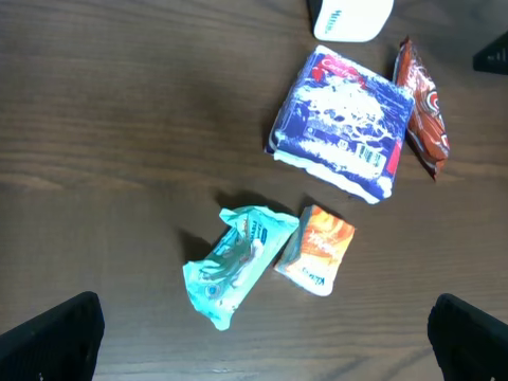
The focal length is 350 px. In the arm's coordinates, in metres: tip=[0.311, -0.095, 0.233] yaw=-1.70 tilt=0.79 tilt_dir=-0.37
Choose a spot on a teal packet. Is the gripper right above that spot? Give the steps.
Teal packet: at (222, 276)
Where the gripper would land: (205, 302)
Gap right in the picture ≈ 0.013 m
Gap up in the picture ≈ 0.021 m
Picture right, in the arm's axes = (cos(yaw), sin(yaw)) = (cos(-1.70), sin(-1.70)) = (-0.129, -0.992)
Picture up, in the arm's axes = (-sin(yaw), cos(yaw)) = (0.992, -0.129)
Move = gap right * picture right + gap up * picture up = 0.013 * (-0.129, -0.992) + 0.021 * (0.992, -0.129) = (0.019, -0.016) m
Target = tip + move = (0.311, -0.095) + (0.019, -0.016) = (0.330, -0.111) m
Distance to move = sqrt(0.019^2 + (-0.016)^2) = 0.025 m
Lined up (within 0.02 m)? 0.025 >= 0.02, so no
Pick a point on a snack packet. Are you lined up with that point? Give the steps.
Snack packet: at (309, 262)
Where the gripper would land: (205, 302)
Gap right in the picture ≈ 0.093 m
Gap up in the picture ≈ 0.035 m
Picture right, in the arm's axes = (cos(yaw), sin(yaw)) = (cos(-1.70), sin(-1.70)) = (-0.129, -0.992)
Picture up, in the arm's axes = (-sin(yaw), cos(yaw)) = (0.992, -0.129)
Move = gap right * picture right + gap up * picture up = 0.093 * (-0.129, -0.992) + 0.035 * (0.992, -0.129) = (0.023, -0.097) m
Target = tip + move = (0.311, -0.095) + (0.023, -0.097) = (0.334, -0.192) m
Distance to move = sqrt(0.023^2 + (-0.097)^2) = 0.100 m
Lined up (within 0.02 m)? 0.100 >= 0.02, so no
